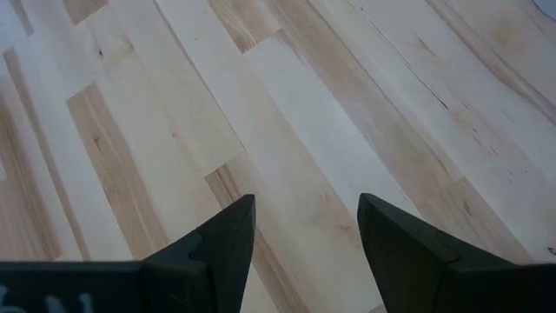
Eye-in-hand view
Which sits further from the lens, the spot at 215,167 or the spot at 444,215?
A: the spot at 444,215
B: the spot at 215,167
B
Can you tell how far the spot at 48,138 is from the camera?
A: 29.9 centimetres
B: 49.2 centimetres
A
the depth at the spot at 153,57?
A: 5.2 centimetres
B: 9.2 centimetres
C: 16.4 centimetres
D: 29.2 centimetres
D
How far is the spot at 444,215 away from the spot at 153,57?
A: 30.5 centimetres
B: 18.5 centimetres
A
